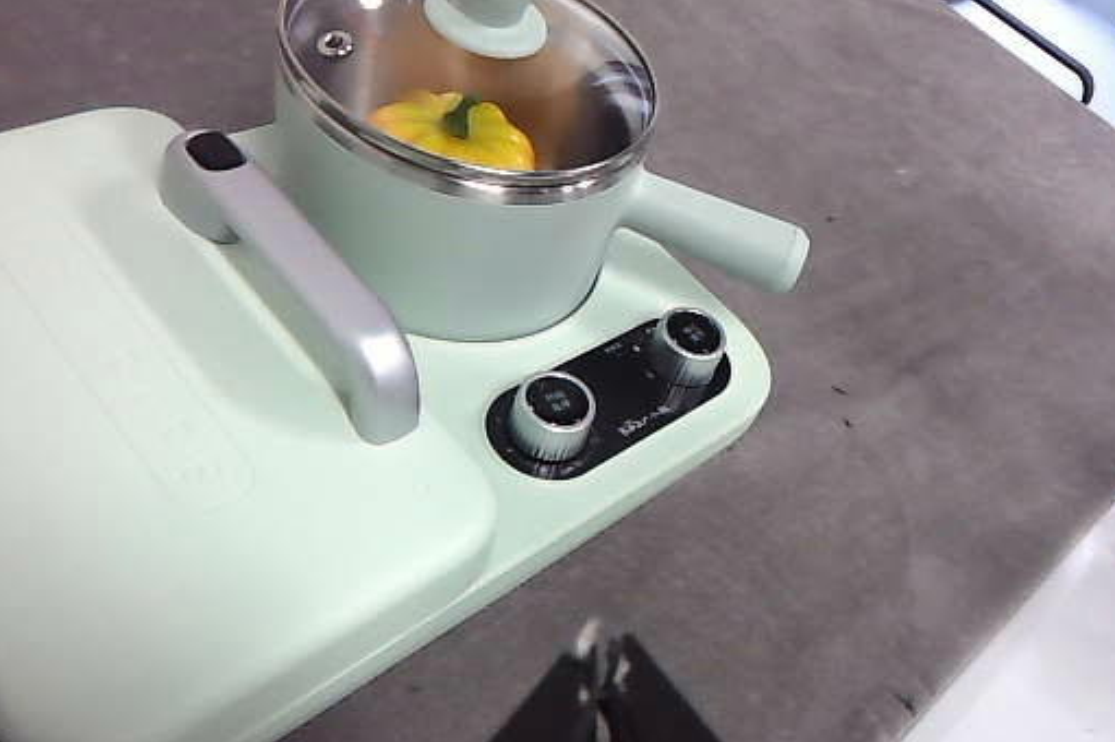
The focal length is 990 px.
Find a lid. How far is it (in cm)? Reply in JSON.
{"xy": [409, 29], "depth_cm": 40.1}
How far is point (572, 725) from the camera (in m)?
0.098
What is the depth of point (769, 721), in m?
0.420
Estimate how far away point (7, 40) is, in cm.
54.2
